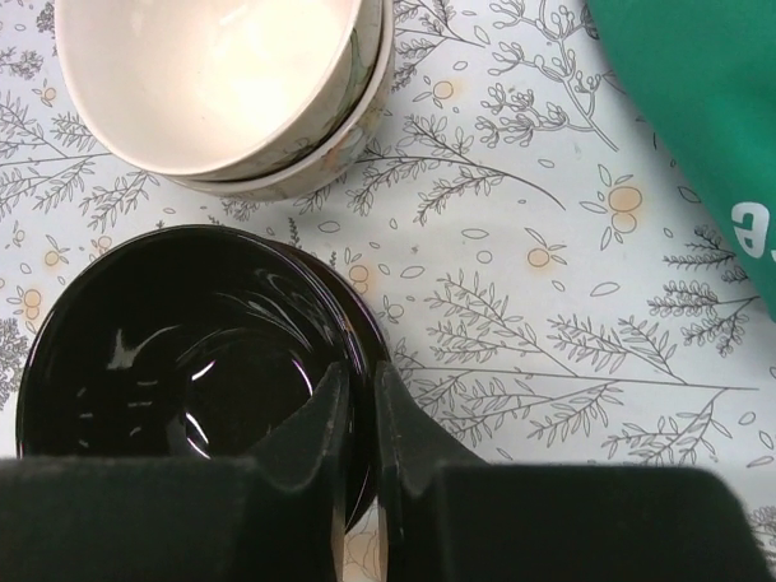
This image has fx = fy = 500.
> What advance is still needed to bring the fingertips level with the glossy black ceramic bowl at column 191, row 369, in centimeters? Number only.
1.9
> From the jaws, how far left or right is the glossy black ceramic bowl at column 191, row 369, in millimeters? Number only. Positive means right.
-63
